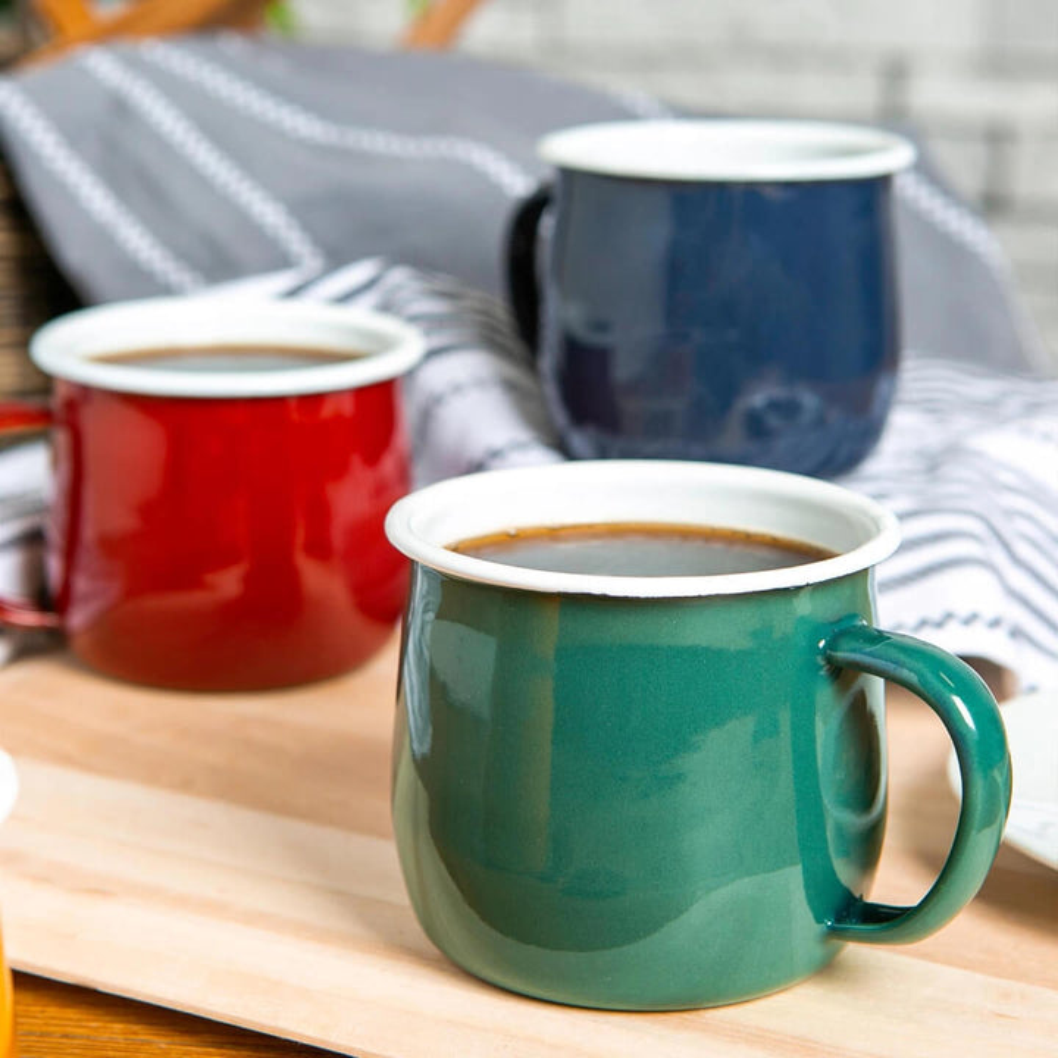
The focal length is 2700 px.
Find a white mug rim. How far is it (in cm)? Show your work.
Location: (610, 495)
Edge pixels: (390, 517), (897, 526)
Size in the image = sqrt((897 - 390)^2 + (526 - 517)^2) = 507 px
Real size: about 9.5 cm
Distance from the camera = focal length * real size / size in the image = 2700 * 9.5 / 507 = 50.6 cm
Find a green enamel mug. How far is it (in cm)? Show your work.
Location: (664, 742)
Edge pixels: (400, 672), (999, 830)
Size in the image = sqrt((999 - 400)^2 + (830 - 672)^2) = 619 px
Real size: about 10.6 cm
Distance from the camera = focal length * real size / size in the image = 2700 * 10.6 / 619 = 46.2 cm
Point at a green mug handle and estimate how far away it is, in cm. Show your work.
Location: (974, 770)
Edge pixels: (927, 644), (942, 923)
Size in the image = sqrt((942 - 927)^2 + (923 - 644)^2) = 279 px
Real size: about 4.7 cm
Distance from the camera = focal length * real size / size in the image = 2700 * 4.7 / 279 = 45.5 cm
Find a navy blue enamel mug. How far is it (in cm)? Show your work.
Location: (714, 291)
Edge pixels: (509, 271), (897, 306)
Size in the image = sqrt((897 - 509)^2 + (306 - 271)^2) = 390 px
Real size: about 9.1 cm
Distance from the camera = focal length * real size / size in the image = 2700 * 9.1 / 390 = 63.0 cm
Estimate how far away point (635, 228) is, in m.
0.62
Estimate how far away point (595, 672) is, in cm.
45.3
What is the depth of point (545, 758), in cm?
45.8
